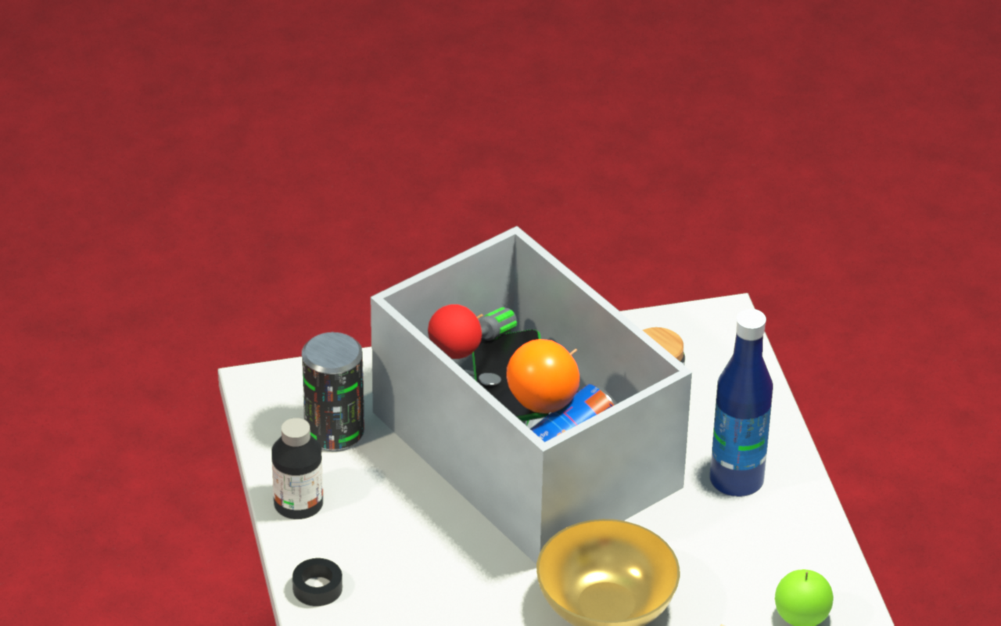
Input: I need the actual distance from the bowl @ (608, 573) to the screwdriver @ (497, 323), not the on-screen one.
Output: ~1.1 feet
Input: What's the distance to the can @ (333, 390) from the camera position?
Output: ~11.1 feet
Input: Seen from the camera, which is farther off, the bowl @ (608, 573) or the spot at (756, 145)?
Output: the spot at (756, 145)
